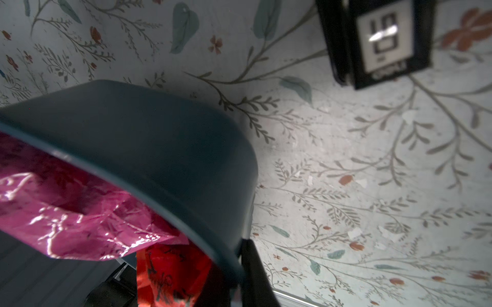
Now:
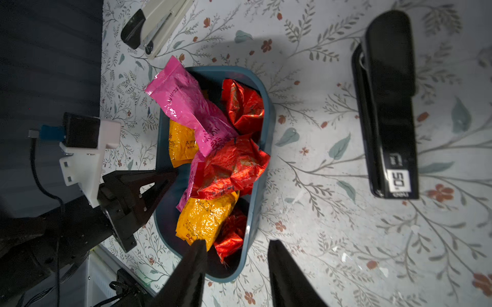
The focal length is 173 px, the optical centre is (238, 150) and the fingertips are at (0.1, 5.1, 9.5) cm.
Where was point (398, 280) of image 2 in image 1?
[380, 187]
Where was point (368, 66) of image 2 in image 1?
out of view
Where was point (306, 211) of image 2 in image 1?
[251, 141]
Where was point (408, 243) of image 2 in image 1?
[397, 140]
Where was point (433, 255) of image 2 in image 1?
[435, 146]
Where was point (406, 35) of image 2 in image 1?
out of view
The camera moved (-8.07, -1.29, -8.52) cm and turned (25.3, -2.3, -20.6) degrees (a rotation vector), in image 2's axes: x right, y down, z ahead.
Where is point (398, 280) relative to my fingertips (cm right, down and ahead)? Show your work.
In image 1: (380, 187)
Lens distortion: small, but non-square pixels can throw off triangulation
Estimated depth ~ 18.0 cm
Right of the camera ~ 16.8 cm
Down from the camera ~ 12.7 cm
Offset = (right, down, depth) - fingertips = (16.8, 12.7, 18.0) - (0.1, 5.1, 9.5) = (16.7, 7.6, 8.5) cm
Between the fingers? no
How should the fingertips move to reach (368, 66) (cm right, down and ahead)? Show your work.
In image 1: out of view, so can't triangulate
Estimated depth ~ 14.5 cm
Right of the camera ~ 11.0 cm
Down from the camera ~ -6.6 cm
Offset = (right, down, depth) - fingertips = (11.0, -6.6, 14.5) - (0.1, 5.1, 9.5) = (10.9, -11.7, 5.0) cm
Between the fingers? no
